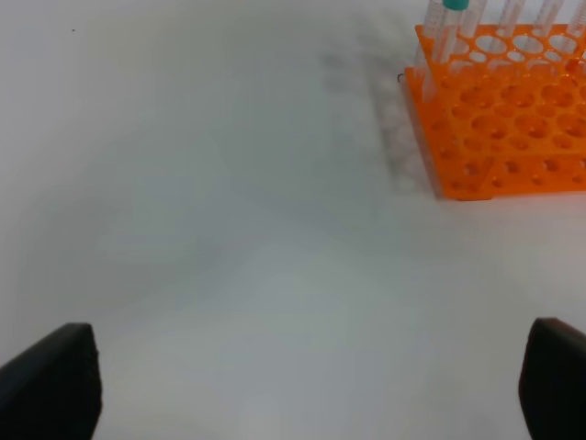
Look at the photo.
**Question:** In terms of depth, which comes first from the camera: the orange test tube rack at pixel (499,115) or the white bench at pixel (228,257)?
A: the orange test tube rack
B: the white bench
**Answer:** B: the white bench

**Question:** Distance from the spot at pixel (64,285) to the white bench at pixel (228,257)?
A: 24 cm
B: 12 cm
**Answer:** B: 12 cm

**Question:** Distance to the spot at pixel (71,84) exceeds distance to the spot at pixel (354,242) by how much?
A: 4 cm
B: 7 cm
C: 3 cm
D: 10 cm
**Answer:** D: 10 cm

**Question:** How far does the spot at pixel (365,27) lie from the point of view of this shot?
A: 34 cm
B: 118 cm
C: 18 cm
D: 63 cm
**Answer:** D: 63 cm

**Question:** Looking at this photo, what's the depth of the spot at pixel (64,285)?
A: 9 cm
B: 41 cm
C: 19 cm
D: 4 cm
**Answer:** B: 41 cm

**Question:** Depth of the spot at pixel (548,144) from the viewer?
A: 46 cm
B: 108 cm
C: 71 cm
D: 30 cm
**Answer:** A: 46 cm

**Question:** depth of the spot at pixel (426,240)
A: 30 cm
B: 45 cm
**Answer:** B: 45 cm

